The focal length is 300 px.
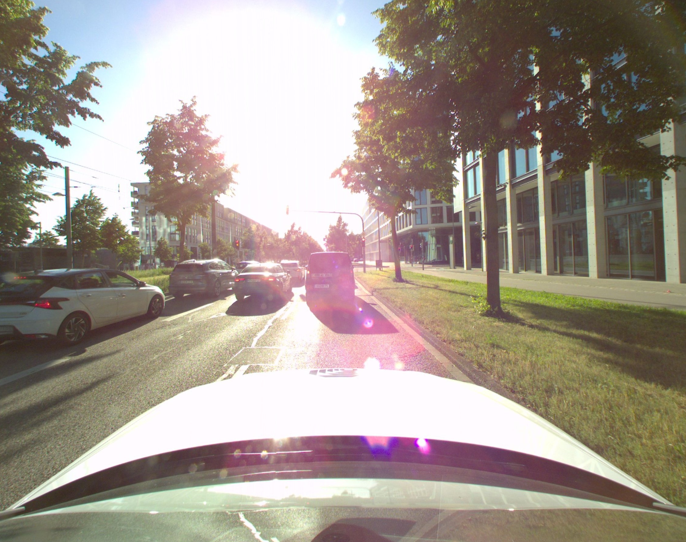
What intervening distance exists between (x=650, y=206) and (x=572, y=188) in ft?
17.7

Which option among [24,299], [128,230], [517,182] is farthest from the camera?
[128,230]

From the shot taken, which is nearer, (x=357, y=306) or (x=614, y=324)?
(x=614, y=324)

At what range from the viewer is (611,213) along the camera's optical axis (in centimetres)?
1779

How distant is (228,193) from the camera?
16093 mm

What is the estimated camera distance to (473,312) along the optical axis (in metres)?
7.64

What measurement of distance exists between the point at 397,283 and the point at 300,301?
6611 millimetres

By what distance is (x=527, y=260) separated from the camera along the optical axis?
93.3 feet

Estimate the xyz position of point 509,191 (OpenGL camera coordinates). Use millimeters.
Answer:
(13331, 6335, -24235)

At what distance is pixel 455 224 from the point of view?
2025 inches

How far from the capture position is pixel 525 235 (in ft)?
84.5

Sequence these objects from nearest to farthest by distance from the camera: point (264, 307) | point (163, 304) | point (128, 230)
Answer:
1. point (163, 304)
2. point (264, 307)
3. point (128, 230)

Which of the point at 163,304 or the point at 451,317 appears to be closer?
the point at 451,317

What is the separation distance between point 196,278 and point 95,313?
562 cm

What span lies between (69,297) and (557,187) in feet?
98.3

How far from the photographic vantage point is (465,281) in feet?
59.0

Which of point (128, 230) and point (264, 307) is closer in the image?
point (264, 307)

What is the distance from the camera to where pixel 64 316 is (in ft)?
17.0

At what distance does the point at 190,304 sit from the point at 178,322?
3.17 meters

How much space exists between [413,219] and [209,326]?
49422 mm

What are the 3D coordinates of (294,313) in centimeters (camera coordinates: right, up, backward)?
(-141, -117, -844)

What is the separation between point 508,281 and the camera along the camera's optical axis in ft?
59.0

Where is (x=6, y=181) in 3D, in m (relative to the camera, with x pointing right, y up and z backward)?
(-8.85, 2.32, -7.23)
